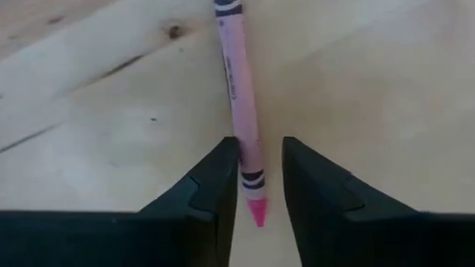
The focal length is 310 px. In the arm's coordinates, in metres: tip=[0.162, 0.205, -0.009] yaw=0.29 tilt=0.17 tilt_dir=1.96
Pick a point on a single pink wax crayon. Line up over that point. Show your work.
Single pink wax crayon: pixel (239, 89)
Going straight down, the gripper lands at: (262, 153)
Gap right in the image ≈ -0.008 m
Gap up in the image ≈ 0.023 m
Image right, in the arm's axes = (cos(yaw), sin(yaw)) = (cos(0.29), sin(0.29)) = (0.958, 0.286)
Image up, in the arm's axes = (-sin(yaw), cos(yaw)) = (-0.286, 0.958)
Move = gap right × image right + gap up × image up = -0.008 × (0.958, 0.286) + 0.023 × (-0.286, 0.958) = (-0.014, 0.020) m
New position = tip + move = (0.162, 0.205) + (-0.014, 0.020) = (0.148, 0.225) m
Distance to move = √((-0.014)² + 0.020²) = 0.024 m
Lined up before moving (within 0.02 m)? 0.024 ≥ 0.02, so no
